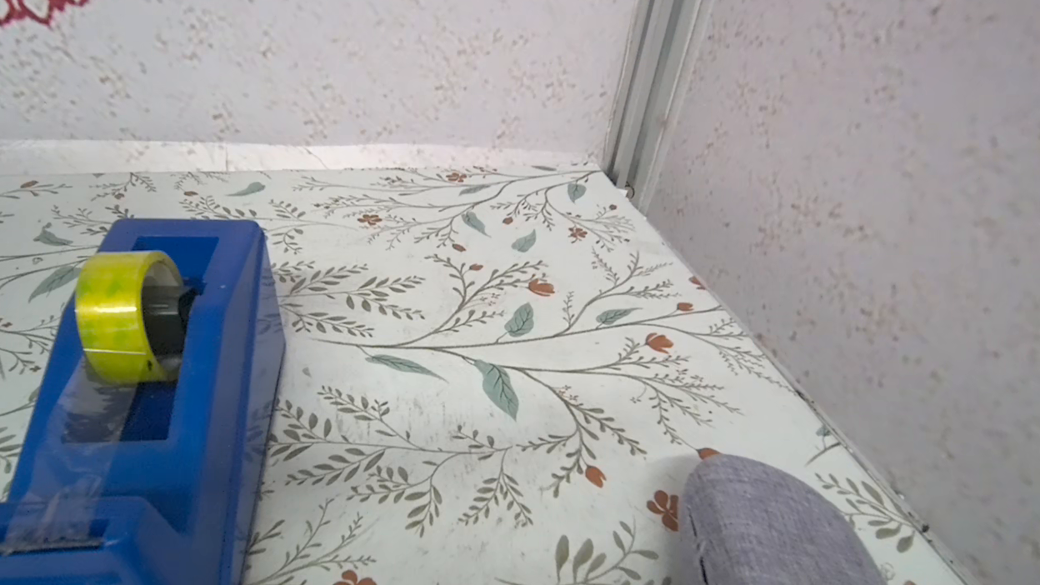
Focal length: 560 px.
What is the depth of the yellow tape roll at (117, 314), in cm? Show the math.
Physical size: about 3.9 cm
Edge pixels: (128, 252), (128, 383)
Apparent size = 383 - 252 = 131 px
Depth = focal length * physical size / apparent size = 560 * 3.9 / 131 = 16.7 cm
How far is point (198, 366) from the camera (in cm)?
17.7
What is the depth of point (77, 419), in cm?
16.1
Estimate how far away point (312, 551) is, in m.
0.20
